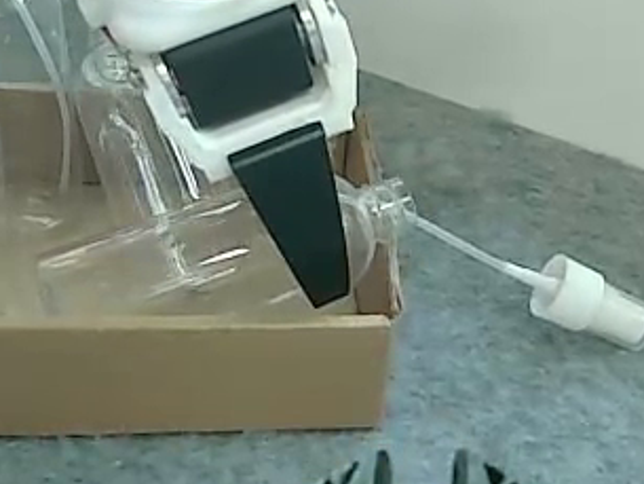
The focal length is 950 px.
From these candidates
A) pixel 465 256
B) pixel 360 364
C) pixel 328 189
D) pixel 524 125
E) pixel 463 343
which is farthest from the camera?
pixel 524 125

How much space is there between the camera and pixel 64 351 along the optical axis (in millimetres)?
259

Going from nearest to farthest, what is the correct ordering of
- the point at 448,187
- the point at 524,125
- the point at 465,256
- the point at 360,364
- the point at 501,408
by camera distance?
the point at 360,364, the point at 501,408, the point at 465,256, the point at 448,187, the point at 524,125

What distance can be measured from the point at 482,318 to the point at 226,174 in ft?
0.447

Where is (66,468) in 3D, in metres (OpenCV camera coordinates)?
(-0.069, 0.062, 0.269)

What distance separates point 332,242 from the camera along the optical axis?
9.85 inches

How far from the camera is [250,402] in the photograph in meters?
0.273

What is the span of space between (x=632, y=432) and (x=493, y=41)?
0.803ft

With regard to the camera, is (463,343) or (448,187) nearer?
(463,343)

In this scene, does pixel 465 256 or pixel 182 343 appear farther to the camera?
pixel 465 256

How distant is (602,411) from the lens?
29.5cm

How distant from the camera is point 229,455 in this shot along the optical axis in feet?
0.897

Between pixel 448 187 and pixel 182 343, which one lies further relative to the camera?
pixel 448 187

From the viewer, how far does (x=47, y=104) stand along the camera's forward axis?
0.368 metres

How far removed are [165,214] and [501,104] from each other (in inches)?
9.08

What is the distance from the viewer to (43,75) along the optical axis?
35.6 centimetres

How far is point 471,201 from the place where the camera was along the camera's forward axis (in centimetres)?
40.8

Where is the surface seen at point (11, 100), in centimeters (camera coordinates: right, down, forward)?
(-11.0, -5.0, 36.7)

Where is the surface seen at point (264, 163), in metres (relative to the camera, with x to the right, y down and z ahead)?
(-0.013, -0.019, 0.233)

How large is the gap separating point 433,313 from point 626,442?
0.085 m

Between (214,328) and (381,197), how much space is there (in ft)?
0.215

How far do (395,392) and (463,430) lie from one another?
0.026m

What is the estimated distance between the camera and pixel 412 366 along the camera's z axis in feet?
1.020
